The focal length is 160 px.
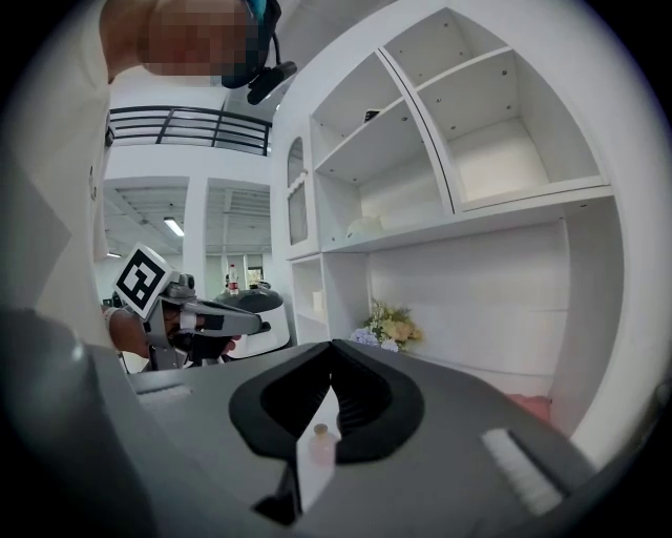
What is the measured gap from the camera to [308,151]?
568 millimetres

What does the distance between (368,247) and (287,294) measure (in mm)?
1180

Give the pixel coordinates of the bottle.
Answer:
[321, 431]

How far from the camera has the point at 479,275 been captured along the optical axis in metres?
0.388

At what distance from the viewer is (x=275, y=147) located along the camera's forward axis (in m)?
1.780

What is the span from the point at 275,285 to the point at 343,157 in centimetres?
158.8

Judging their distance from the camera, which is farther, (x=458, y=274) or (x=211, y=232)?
(x=211, y=232)

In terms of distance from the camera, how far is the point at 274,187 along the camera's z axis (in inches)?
67.99

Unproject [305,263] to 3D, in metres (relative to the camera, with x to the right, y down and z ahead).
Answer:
(-0.165, -0.017, 0.835)

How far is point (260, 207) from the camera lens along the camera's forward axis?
2699 millimetres

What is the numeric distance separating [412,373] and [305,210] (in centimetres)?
69.1

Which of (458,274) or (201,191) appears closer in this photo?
(458,274)

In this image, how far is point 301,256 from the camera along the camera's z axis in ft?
2.270

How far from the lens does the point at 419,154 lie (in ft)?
1.588

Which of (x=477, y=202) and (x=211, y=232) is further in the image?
(x=211, y=232)

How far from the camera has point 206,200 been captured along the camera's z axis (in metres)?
1.447

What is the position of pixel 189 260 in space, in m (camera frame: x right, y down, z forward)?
(-1.535, -0.067, 1.308)

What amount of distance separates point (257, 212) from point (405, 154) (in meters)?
3.056
